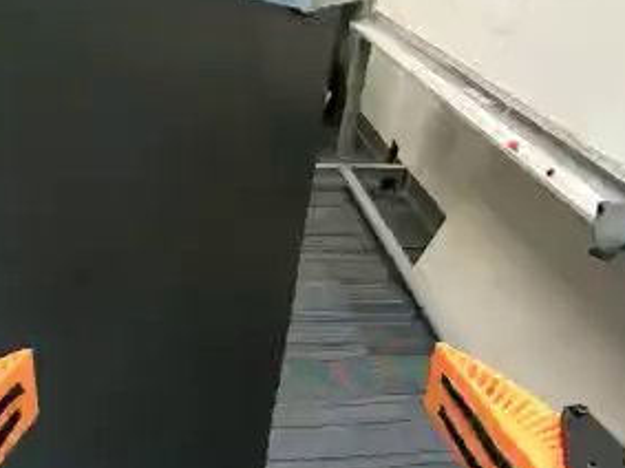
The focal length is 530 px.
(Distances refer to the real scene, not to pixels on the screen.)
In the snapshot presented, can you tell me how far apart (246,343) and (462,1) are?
3.450ft

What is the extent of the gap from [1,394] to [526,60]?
1.196m

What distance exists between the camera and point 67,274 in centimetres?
43.0

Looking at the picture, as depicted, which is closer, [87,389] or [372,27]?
[87,389]

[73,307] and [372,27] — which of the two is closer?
[73,307]

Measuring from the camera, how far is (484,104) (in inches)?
49.66

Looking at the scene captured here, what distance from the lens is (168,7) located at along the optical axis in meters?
0.418

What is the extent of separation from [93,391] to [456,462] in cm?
98.6

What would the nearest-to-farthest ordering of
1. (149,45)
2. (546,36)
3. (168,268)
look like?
(149,45)
(168,268)
(546,36)

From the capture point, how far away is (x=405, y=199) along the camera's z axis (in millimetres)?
2257

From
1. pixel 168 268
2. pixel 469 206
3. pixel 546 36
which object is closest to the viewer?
pixel 168 268

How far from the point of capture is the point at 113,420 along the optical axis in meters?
0.570

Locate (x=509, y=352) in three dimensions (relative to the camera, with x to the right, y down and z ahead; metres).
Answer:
(0.460, 0.286, 1.364)

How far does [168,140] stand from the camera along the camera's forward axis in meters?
0.476

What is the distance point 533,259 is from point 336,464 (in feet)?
2.139

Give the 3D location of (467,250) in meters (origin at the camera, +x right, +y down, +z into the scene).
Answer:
(0.422, 0.049, 1.587)

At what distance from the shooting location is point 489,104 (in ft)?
4.125

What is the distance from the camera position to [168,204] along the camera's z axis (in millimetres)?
512

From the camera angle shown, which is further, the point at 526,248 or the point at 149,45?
the point at 526,248

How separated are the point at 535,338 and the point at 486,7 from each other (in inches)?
29.78

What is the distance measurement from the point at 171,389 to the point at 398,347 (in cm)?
99.2

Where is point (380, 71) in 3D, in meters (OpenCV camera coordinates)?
(0.301, -0.756, 2.564)

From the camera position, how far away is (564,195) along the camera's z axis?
944mm
